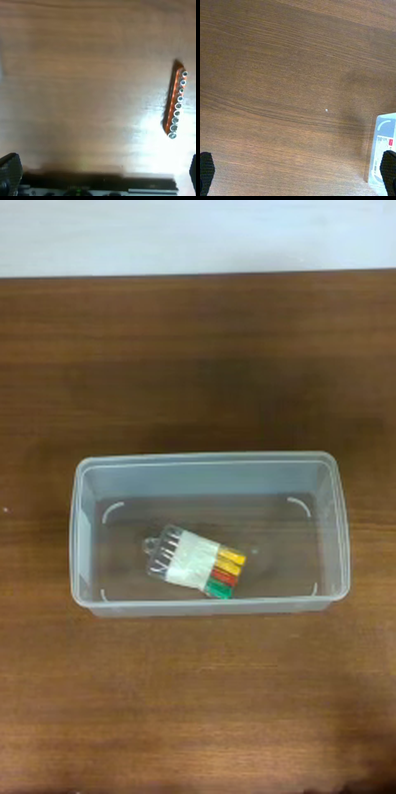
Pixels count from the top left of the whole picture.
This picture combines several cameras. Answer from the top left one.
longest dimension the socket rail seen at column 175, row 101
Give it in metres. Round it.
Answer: That's around 0.12 metres.
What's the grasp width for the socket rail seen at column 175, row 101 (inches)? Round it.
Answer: I'd put it at 1 inch.
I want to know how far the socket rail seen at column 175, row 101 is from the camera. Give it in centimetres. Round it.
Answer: I'd estimate 28 centimetres.
